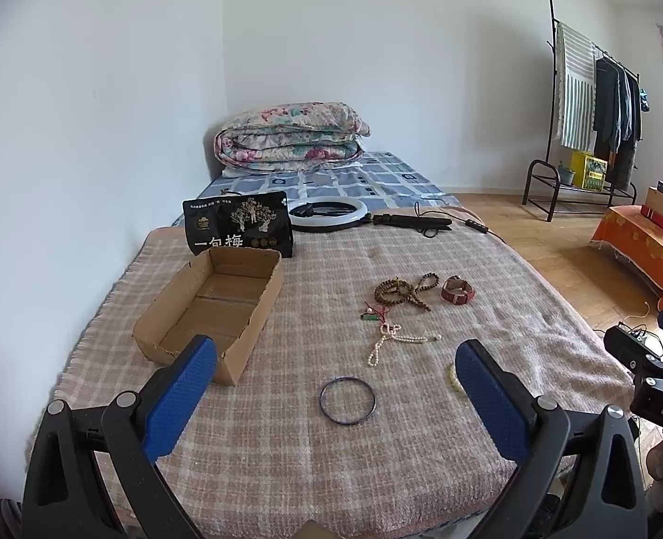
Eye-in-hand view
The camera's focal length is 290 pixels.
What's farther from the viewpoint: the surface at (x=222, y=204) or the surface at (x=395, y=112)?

The more distant is the surface at (x=395, y=112).

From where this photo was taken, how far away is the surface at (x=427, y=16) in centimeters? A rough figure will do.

Roughly 127 centimetres from the viewpoint.

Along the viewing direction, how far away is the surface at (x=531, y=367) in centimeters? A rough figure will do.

I'd estimate 34 centimetres.

